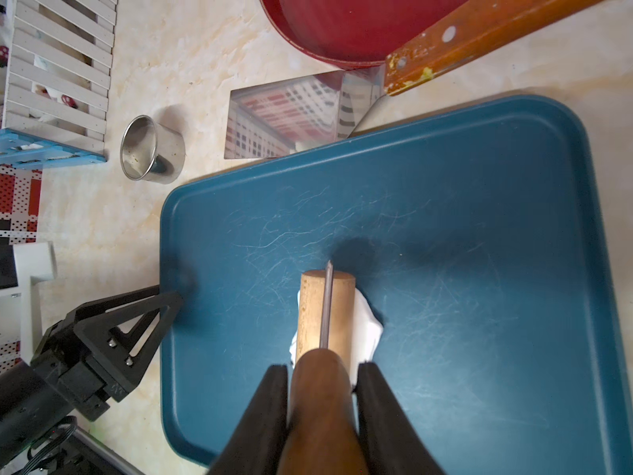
Input: Which lies at the greater depth: point (x=348, y=181) or the cleaver @ (x=283, y=122)? Reply in plain English.
Output: Farther: the cleaver @ (x=283, y=122)
Input: Estimate depth: the blue tray @ (x=472, y=246). I need it in millimeters. Roughly is fine. Reply in plain English.
Output: About 177 mm.
Input: Please tell me the depth of point (x=375, y=290) as seen from the camera. I need it in millimeters. Roughly is fine. Reply in plain English.
Output: It's 204 mm away.
